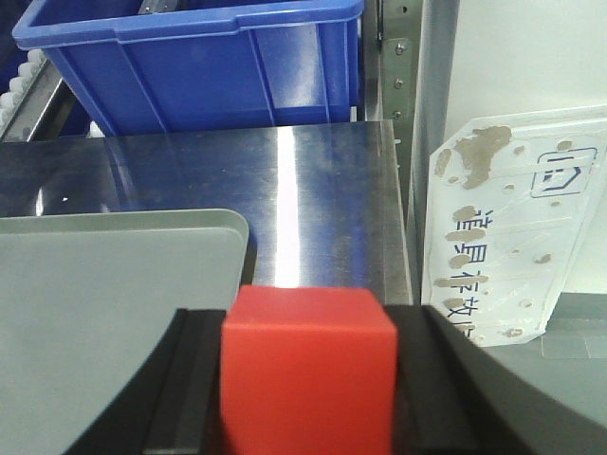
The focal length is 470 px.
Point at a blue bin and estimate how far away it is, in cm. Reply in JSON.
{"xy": [210, 57], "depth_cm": 47.5}
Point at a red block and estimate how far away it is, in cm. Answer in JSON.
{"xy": [305, 374], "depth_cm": 8.7}
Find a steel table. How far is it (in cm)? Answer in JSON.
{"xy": [285, 171], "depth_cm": 47.1}
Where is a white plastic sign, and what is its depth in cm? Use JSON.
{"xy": [512, 228], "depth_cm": 87.5}
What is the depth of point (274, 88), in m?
0.512
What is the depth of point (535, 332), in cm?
110.9
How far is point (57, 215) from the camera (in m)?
0.435
